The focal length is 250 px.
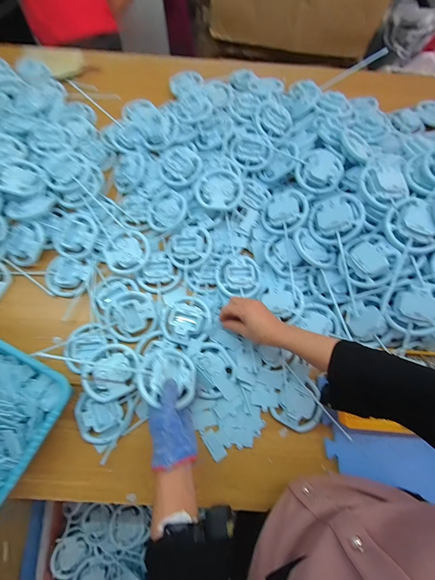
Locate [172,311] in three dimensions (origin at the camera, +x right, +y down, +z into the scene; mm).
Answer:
(-93, 44, 503)

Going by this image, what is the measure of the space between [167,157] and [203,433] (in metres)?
0.61

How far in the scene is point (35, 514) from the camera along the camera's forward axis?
0.72 metres

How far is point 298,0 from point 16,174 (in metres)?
1.31

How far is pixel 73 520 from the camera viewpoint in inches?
30.63

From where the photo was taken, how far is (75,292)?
546 millimetres

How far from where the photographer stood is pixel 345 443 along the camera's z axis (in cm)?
47.8

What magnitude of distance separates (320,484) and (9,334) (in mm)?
695

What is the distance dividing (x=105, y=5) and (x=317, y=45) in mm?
959

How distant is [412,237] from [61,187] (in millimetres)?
756

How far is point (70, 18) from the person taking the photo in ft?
3.31

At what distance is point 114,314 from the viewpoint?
51.3 cm

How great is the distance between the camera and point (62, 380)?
1.454 ft

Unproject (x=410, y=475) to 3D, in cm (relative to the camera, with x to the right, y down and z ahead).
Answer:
(36.0, 34.6, 46.0)

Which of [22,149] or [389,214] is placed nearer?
[389,214]

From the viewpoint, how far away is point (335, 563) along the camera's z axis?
215 millimetres

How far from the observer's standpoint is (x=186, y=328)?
492 mm

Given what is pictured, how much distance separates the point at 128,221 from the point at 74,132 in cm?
33.5

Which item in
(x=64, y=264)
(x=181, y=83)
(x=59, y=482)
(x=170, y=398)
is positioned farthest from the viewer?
(x=181, y=83)

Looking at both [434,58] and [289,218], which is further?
[434,58]

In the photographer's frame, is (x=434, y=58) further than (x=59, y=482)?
Yes

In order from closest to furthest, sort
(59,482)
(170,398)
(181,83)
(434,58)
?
(170,398)
(59,482)
(181,83)
(434,58)

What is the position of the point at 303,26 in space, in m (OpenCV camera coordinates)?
(0.380, -1.170, 1.098)
